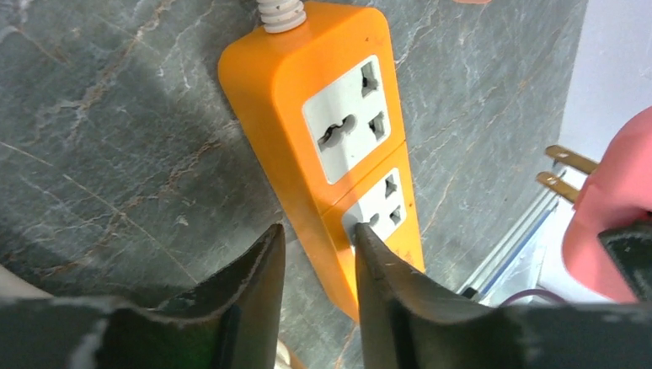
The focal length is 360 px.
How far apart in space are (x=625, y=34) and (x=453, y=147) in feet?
0.726

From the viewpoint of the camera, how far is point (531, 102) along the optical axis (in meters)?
0.300

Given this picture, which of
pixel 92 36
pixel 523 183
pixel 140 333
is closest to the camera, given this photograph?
pixel 140 333

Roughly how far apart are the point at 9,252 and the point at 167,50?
2.77 inches

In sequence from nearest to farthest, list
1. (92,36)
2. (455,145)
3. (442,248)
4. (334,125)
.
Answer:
(92,36), (334,125), (455,145), (442,248)

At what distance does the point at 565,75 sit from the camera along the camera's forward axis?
330 millimetres

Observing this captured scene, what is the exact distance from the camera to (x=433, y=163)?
0.232m

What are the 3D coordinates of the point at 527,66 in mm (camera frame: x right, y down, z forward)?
(150, -87, 271)

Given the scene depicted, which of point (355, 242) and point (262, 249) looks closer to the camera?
point (262, 249)

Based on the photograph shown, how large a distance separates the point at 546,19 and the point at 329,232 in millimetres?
243

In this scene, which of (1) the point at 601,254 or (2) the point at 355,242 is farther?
(2) the point at 355,242

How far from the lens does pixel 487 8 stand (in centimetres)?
20.5

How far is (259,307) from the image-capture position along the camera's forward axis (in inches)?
3.43

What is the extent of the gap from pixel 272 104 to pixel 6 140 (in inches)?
2.60

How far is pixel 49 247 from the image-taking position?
103 millimetres

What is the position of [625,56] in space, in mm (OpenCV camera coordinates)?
(270, -116, 329)

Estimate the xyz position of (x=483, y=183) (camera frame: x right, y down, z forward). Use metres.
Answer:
(0.129, -0.001, 0.299)

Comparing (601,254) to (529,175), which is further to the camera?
(529,175)

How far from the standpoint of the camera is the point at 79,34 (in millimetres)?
90

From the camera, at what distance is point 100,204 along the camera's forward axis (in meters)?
0.108

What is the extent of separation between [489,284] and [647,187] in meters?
0.367

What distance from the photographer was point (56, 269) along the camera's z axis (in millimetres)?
107

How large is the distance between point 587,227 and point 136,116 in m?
0.139
